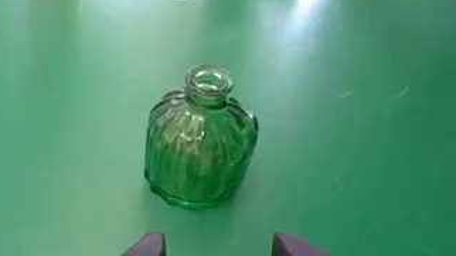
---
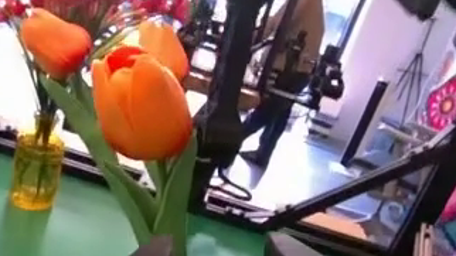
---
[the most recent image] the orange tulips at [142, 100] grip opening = 1.3 inches
